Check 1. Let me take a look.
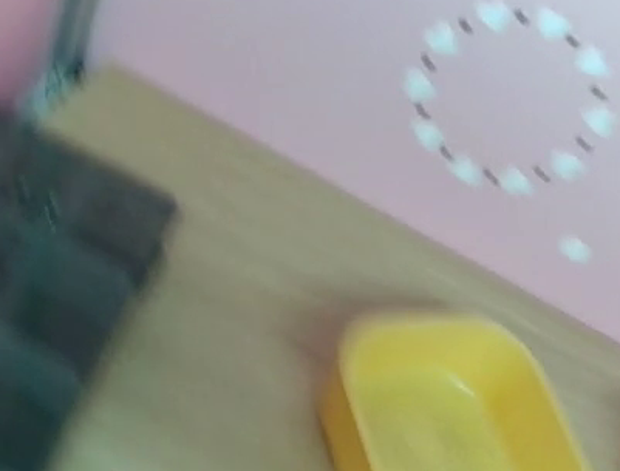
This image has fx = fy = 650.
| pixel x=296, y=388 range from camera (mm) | 438 |
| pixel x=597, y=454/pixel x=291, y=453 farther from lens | pixel x=597, y=454 |
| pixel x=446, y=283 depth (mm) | 569 |
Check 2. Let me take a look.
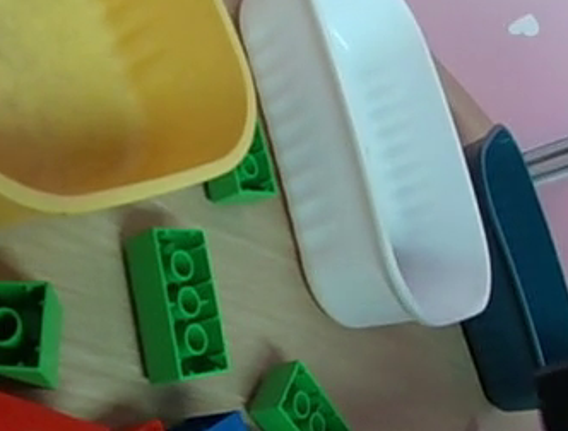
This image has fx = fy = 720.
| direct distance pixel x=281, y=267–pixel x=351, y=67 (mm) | 209 |
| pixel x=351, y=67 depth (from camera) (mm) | 544 |
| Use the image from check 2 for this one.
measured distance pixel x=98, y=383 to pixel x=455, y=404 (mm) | 351 |
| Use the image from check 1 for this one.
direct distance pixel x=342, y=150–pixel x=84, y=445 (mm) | 340 |
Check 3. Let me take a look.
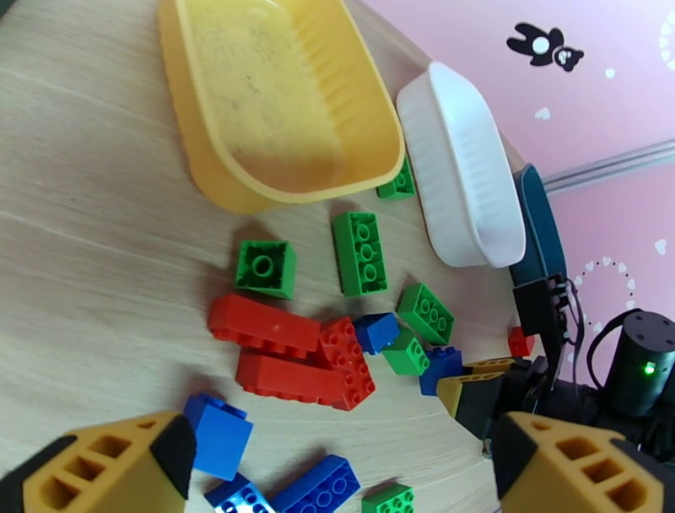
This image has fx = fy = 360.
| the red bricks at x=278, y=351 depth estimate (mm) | 204 |
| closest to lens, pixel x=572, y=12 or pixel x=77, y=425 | pixel x=77, y=425 |
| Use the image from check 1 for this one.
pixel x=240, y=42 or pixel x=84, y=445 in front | pixel x=84, y=445 |
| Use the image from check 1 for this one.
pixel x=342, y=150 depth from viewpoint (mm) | 575 |
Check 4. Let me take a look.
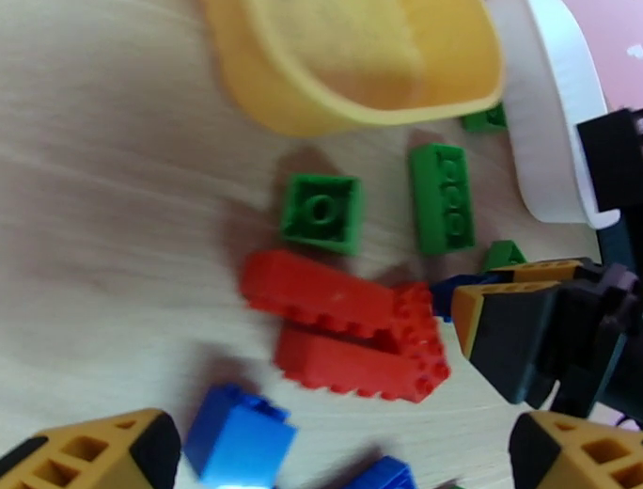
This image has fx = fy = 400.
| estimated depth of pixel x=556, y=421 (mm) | 77 |
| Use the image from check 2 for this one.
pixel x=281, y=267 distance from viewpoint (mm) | 400 |
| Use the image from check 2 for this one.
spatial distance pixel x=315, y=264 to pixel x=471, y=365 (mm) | 251 |
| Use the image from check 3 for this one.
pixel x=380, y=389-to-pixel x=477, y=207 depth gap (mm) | 169 |
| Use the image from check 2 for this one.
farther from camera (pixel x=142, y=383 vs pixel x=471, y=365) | pixel x=471, y=365 |
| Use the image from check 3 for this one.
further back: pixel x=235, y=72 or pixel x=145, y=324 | pixel x=235, y=72 |
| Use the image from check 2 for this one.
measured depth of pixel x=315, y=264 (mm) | 403 |
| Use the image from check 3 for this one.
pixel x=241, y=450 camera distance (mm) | 172 |
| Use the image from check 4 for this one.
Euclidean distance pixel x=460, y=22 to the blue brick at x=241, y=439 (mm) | 253 |
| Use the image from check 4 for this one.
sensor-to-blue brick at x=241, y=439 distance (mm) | 138 |
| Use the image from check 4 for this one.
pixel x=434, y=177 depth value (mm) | 217 |
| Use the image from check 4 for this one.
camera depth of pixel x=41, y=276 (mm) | 127 |
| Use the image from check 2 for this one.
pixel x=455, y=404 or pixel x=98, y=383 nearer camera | pixel x=98, y=383 |
